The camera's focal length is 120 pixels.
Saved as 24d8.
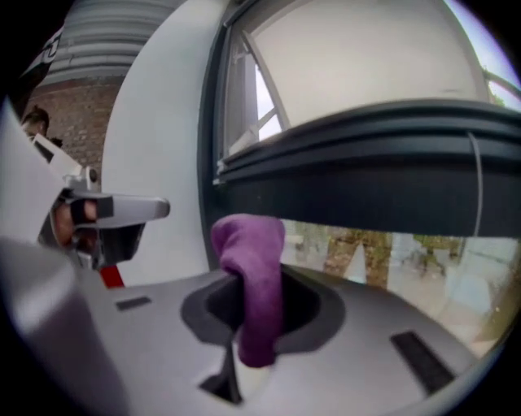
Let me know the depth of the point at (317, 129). 112 mm.
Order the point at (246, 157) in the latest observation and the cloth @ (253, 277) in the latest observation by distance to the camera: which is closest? The cloth @ (253, 277) in the latest observation.
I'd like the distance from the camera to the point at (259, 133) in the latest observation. 382 mm.
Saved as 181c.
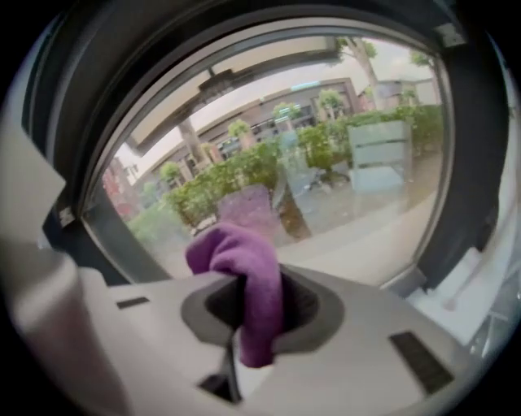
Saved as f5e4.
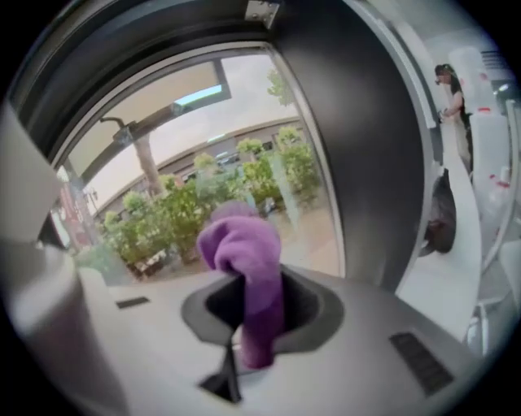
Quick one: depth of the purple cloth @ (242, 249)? 92 mm.
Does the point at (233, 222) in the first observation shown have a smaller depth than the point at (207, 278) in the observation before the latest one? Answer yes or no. No.
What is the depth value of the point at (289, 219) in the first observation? 169 mm.
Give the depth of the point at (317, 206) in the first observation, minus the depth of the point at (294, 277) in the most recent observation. 59 mm.
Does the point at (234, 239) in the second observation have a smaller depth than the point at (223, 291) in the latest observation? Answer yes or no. No.
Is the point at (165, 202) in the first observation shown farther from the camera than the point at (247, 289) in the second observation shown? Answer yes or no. Yes.
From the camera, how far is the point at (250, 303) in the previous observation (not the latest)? 79 mm.
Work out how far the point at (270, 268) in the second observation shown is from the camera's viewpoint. 90 mm.
